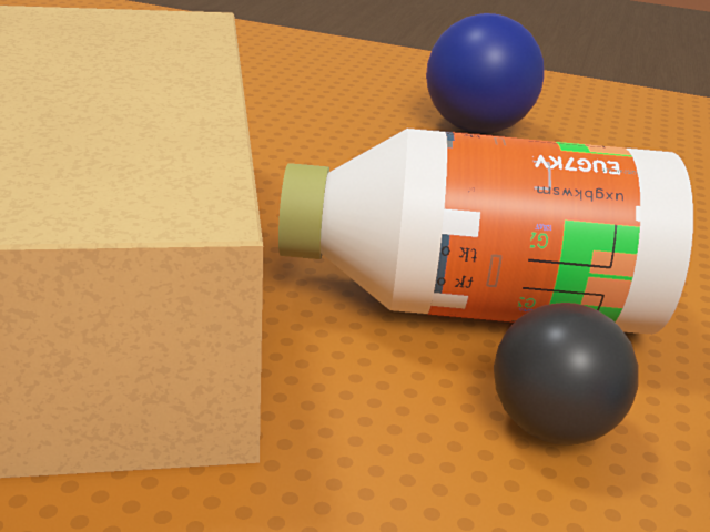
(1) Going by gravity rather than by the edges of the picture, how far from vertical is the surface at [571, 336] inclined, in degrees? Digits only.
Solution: 66
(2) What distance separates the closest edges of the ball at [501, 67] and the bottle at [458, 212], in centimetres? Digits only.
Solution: 10
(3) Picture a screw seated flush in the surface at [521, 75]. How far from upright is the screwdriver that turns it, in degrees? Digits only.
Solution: 75
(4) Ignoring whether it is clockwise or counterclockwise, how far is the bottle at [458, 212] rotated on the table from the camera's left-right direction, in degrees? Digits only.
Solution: 3
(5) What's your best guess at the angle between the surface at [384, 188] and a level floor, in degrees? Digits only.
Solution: 52
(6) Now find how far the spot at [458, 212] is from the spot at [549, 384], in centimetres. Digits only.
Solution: 6
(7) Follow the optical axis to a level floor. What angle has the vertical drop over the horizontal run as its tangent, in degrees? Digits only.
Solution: 31
